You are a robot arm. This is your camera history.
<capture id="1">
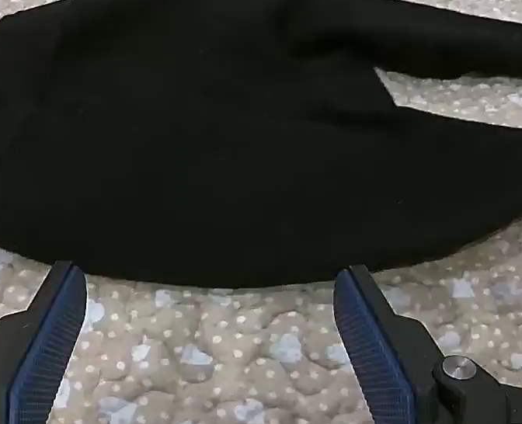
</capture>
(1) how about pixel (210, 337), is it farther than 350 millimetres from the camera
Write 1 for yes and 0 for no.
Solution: 0
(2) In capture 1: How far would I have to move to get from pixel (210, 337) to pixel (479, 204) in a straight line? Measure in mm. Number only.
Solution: 153
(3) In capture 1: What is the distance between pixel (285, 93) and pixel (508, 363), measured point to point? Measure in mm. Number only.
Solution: 203
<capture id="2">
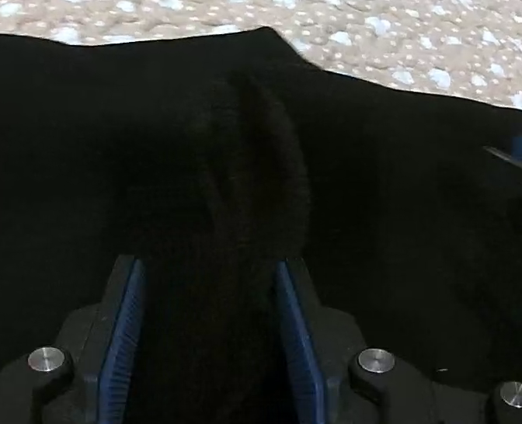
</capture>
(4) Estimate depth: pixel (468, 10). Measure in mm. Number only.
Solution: 287
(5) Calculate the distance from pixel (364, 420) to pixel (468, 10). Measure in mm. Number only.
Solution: 301
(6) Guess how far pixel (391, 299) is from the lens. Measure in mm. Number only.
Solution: 154
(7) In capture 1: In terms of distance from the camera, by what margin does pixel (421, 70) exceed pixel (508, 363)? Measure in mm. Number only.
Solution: 140
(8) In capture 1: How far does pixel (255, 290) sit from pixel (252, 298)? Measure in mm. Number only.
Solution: 5
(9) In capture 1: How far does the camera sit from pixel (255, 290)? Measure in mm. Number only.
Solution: 214
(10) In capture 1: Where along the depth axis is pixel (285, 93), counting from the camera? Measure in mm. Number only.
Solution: 292
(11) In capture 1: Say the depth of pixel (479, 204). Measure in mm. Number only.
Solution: 238
